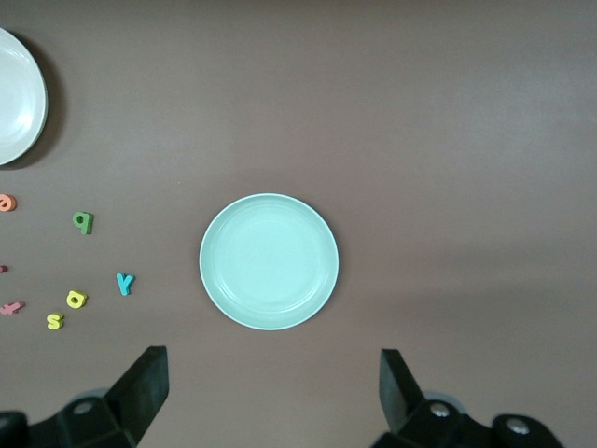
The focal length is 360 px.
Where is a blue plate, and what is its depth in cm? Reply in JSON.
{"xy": [268, 254], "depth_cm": 53.4}
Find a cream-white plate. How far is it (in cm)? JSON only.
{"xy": [23, 95], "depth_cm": 51.7}
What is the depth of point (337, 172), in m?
0.521
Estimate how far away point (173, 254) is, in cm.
54.5
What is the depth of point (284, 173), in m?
0.524
